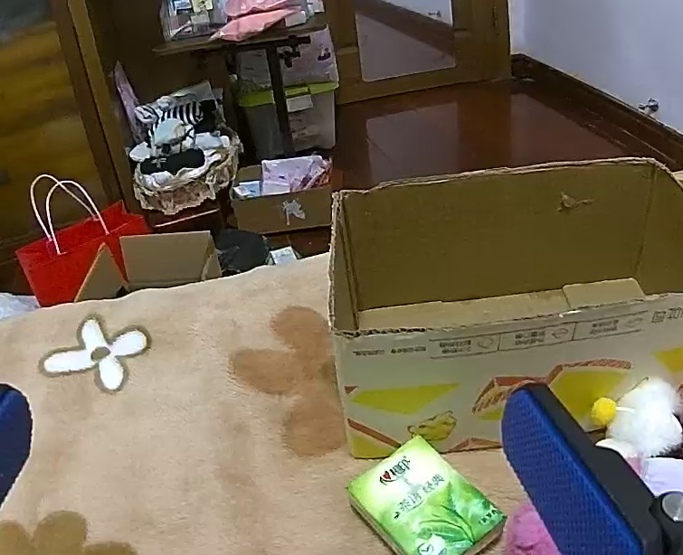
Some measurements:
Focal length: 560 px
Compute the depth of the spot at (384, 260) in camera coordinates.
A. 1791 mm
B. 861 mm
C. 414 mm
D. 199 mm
C.
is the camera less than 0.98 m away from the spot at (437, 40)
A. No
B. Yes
A.
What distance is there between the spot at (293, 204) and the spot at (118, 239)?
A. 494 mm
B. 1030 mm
A.
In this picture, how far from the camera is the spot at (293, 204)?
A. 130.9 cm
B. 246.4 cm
A.
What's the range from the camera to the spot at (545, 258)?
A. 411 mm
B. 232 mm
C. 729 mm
A.
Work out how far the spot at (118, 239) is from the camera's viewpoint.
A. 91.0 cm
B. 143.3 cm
A.
